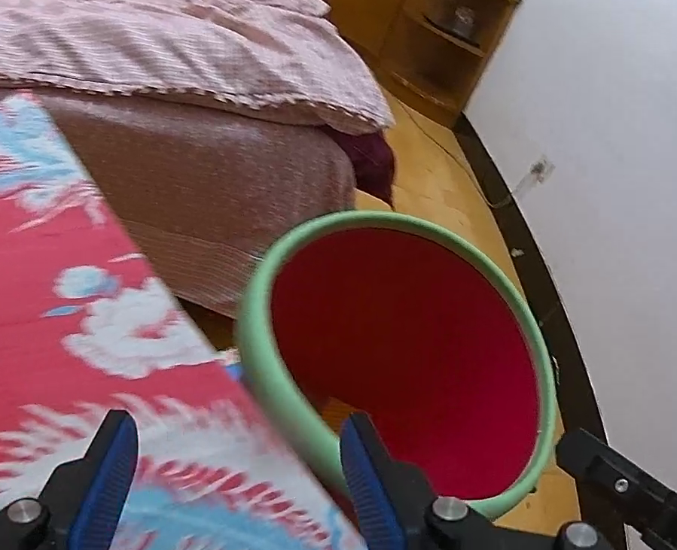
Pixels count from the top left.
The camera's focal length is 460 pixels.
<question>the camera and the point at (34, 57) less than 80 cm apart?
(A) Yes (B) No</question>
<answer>(A) Yes</answer>
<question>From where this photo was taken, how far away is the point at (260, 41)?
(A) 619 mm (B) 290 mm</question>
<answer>(A) 619 mm</answer>
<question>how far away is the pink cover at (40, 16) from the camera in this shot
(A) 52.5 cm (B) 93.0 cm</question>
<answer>(A) 52.5 cm</answer>
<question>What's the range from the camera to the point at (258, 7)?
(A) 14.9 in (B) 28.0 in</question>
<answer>(B) 28.0 in</answer>
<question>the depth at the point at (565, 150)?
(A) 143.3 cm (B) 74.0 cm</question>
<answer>(A) 143.3 cm</answer>
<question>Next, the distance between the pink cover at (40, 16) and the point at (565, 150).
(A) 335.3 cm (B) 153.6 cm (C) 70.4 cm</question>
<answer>(B) 153.6 cm</answer>
